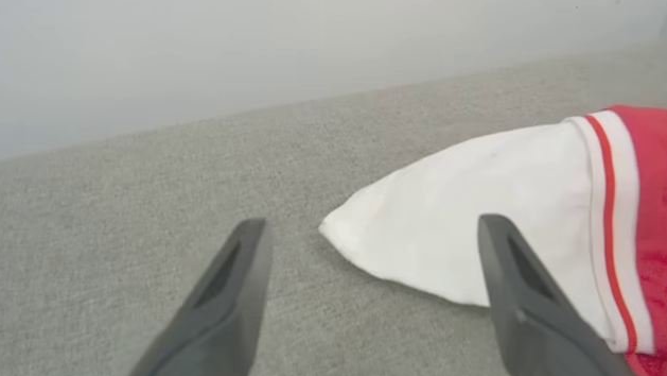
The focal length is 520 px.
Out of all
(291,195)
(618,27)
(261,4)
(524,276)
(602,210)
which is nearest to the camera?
(524,276)

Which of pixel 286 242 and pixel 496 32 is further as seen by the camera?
pixel 496 32

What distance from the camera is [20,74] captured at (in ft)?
1.438

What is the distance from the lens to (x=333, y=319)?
21.4cm

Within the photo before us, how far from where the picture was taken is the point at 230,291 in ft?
0.285

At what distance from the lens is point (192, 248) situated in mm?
251

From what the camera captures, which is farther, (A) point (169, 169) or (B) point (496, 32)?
(B) point (496, 32)

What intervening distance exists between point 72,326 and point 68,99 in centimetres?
30.0

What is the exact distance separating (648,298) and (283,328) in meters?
0.139

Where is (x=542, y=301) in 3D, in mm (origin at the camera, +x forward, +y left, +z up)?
(79, -32, -17)

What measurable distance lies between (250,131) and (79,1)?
0.668 ft

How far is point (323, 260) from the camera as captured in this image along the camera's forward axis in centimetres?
23.7

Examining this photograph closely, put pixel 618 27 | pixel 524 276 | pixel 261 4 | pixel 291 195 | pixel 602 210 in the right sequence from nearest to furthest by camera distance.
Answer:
pixel 524 276, pixel 602 210, pixel 291 195, pixel 261 4, pixel 618 27

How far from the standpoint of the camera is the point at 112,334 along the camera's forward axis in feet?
0.721

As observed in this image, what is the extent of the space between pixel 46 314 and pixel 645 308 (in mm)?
237

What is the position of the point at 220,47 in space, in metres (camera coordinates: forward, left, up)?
(0.480, 0.103, 0.129)

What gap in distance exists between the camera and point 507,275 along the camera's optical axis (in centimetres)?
8.6

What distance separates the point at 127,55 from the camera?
0.457m

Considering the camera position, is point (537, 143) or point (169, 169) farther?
point (169, 169)

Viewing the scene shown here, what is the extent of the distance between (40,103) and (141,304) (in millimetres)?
308

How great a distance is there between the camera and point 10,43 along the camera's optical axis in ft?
1.379

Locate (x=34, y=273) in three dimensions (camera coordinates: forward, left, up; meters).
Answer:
(0.250, 0.134, -0.038)

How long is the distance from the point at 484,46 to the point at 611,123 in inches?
16.22
